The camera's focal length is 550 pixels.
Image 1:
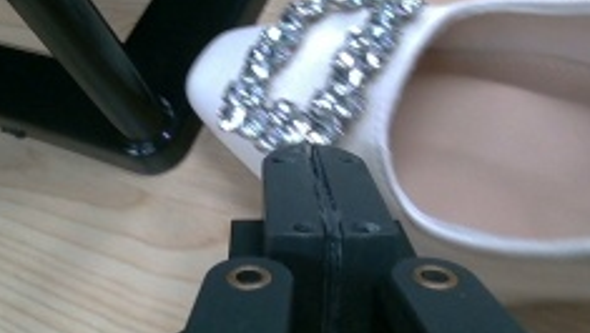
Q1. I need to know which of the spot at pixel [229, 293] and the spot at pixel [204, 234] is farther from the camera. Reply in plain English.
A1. The spot at pixel [204, 234], I'd say.

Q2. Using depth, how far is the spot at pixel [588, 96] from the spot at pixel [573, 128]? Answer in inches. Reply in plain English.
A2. Approximately 0.4 in.

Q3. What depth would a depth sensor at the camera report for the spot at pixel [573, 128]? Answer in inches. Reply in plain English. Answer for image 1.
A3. Roughly 6.2 in.

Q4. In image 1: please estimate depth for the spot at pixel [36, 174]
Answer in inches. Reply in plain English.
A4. I'd say 7.4 in.

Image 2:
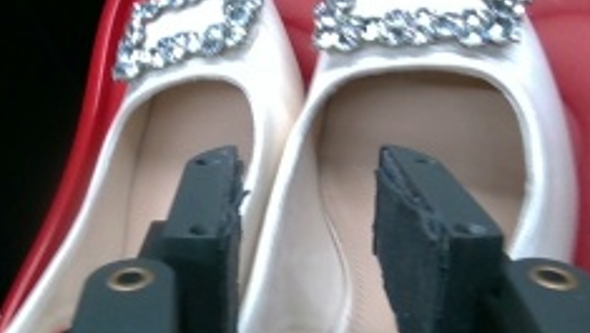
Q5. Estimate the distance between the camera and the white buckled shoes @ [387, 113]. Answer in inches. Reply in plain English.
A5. About 6.6 in from the camera.

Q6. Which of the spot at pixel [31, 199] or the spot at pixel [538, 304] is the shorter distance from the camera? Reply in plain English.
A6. It looks like the spot at pixel [538, 304] is nearer.

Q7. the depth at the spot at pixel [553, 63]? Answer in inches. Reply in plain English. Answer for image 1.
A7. It's about 6.3 in away.

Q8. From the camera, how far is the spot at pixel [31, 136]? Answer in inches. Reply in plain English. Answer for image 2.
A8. It's 39.7 in away.

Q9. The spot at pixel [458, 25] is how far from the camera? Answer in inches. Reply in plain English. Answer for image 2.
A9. Somewhere near 5.6 in.

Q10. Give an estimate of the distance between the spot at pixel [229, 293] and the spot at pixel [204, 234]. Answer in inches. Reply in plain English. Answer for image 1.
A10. About 3.9 in, straight-line.

